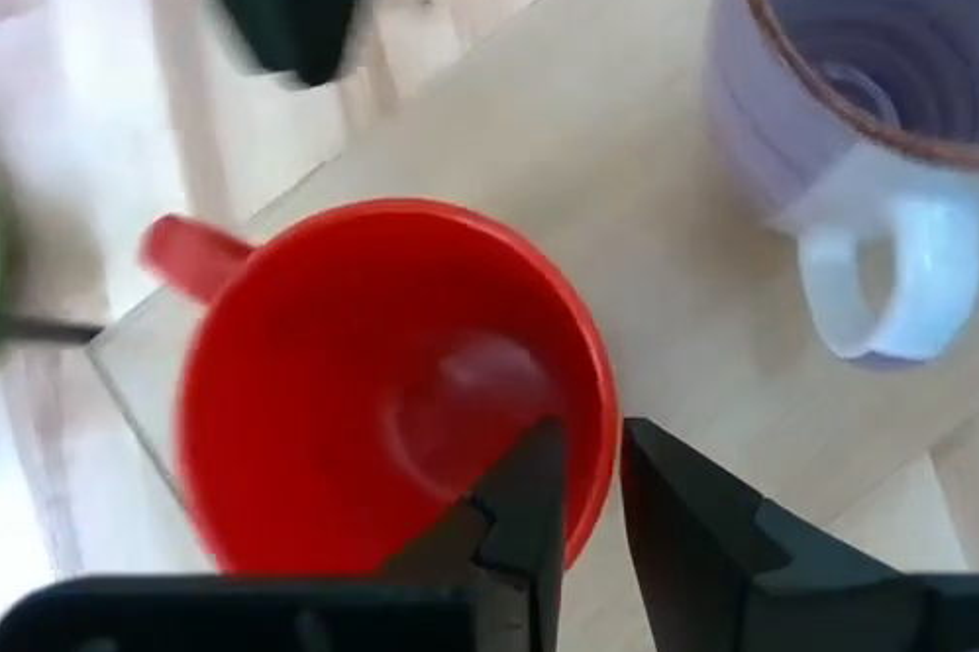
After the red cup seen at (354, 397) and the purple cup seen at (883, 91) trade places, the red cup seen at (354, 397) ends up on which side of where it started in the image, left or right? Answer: right
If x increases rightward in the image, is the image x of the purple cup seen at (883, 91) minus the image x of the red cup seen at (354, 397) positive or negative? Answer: positive
